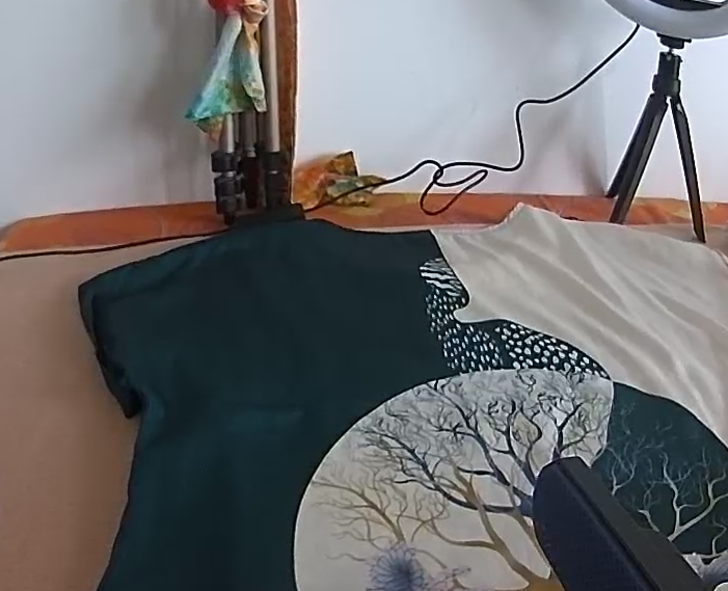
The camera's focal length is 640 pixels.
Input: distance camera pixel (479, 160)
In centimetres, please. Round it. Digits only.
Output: 66
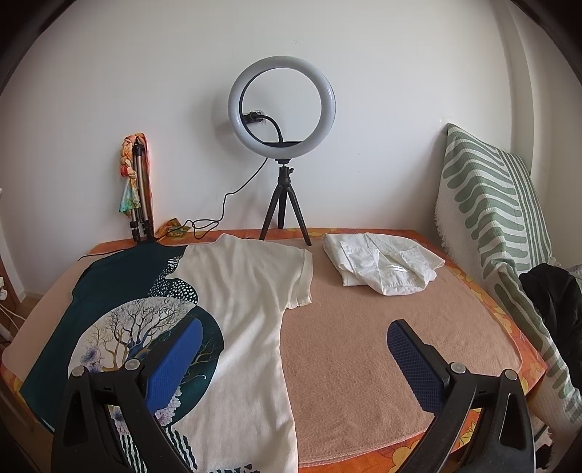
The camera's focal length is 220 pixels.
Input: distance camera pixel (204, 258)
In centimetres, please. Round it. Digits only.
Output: 47
